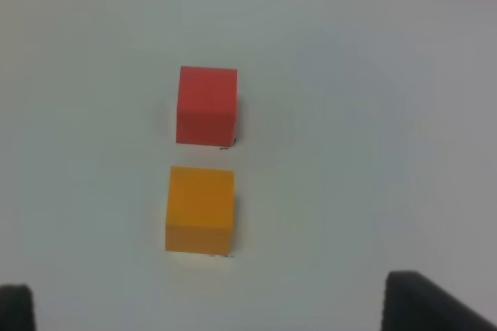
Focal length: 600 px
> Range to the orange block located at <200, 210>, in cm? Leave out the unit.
36.5
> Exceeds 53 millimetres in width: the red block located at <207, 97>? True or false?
false
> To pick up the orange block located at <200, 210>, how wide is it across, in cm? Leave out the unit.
4.0
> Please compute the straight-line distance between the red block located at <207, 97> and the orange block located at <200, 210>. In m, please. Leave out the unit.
0.088
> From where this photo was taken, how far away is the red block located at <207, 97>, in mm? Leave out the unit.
414
